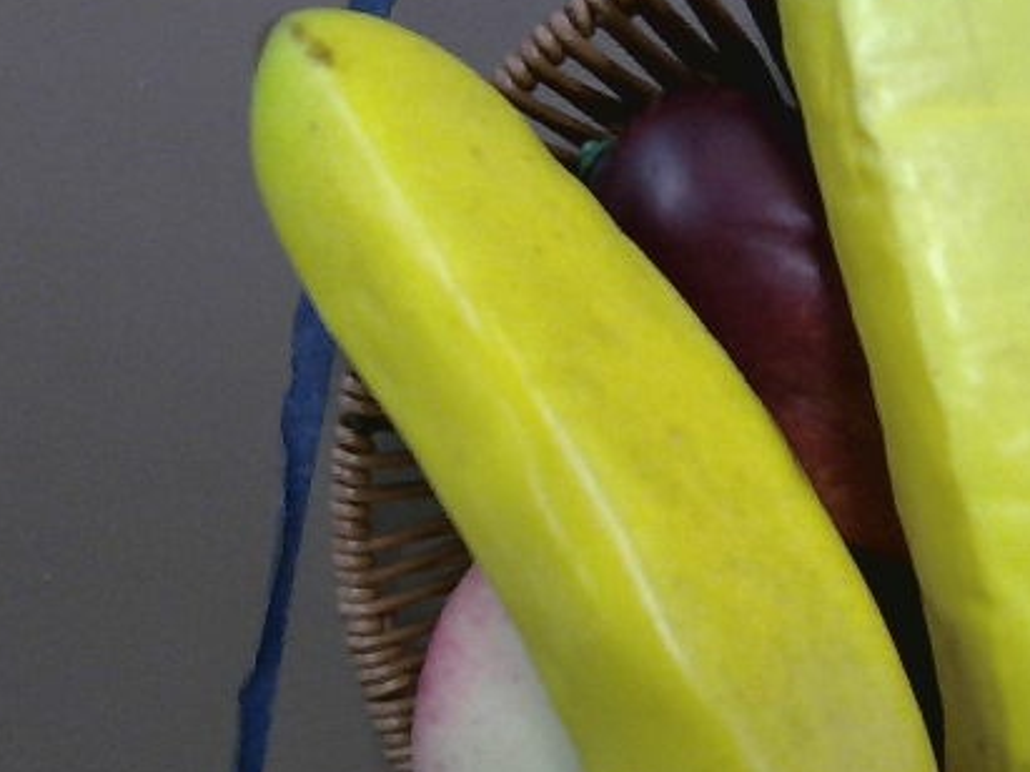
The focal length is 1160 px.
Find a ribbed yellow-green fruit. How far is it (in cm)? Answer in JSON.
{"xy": [672, 575], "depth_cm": 12.4}
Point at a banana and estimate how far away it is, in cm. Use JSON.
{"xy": [1013, 312], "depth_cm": 13.8}
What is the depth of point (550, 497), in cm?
12.6
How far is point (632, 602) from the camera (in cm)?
12.3
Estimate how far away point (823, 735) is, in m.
0.125
